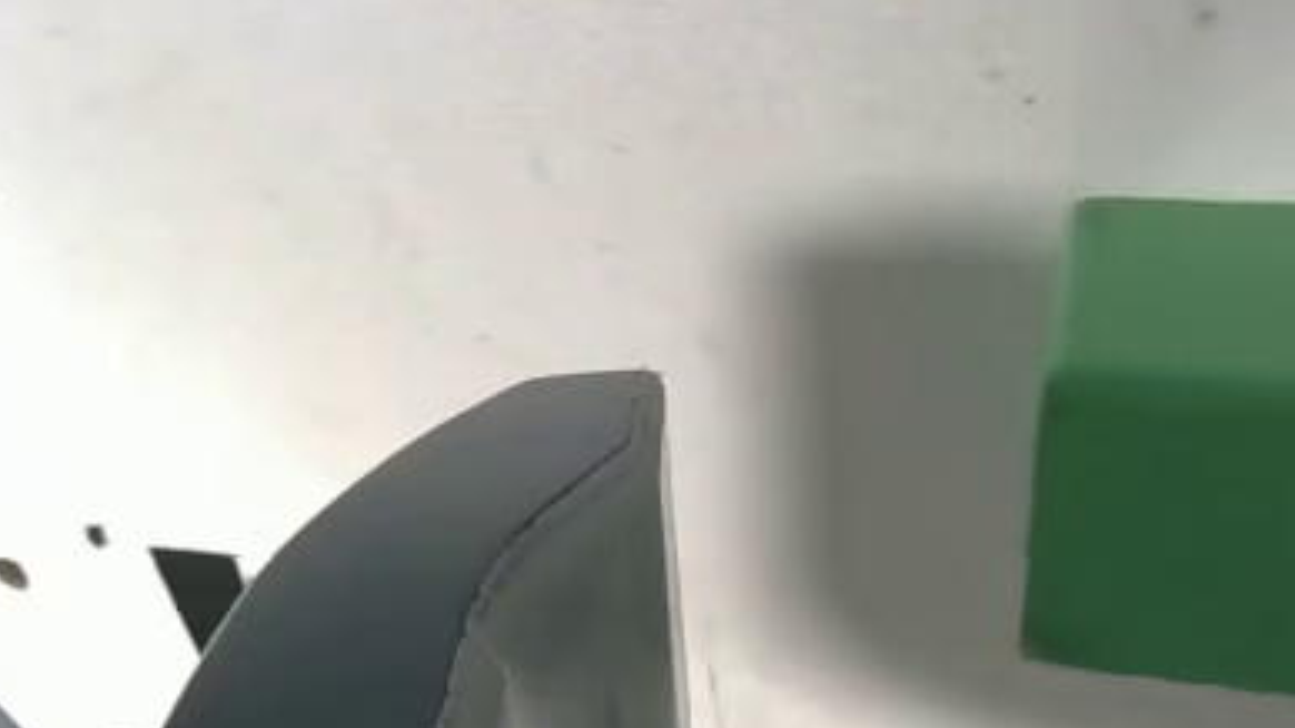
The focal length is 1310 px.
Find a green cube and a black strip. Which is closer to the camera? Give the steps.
Green cube: pixel (1263, 435), depth ≈ 12.6 cm
Black strip: pixel (201, 579), depth ≈ 25.3 cm
Comparison: 12.6 < 25.3
Closer: green cube
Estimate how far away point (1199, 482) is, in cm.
13.0
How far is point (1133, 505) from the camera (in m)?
0.13
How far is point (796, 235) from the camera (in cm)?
17.1
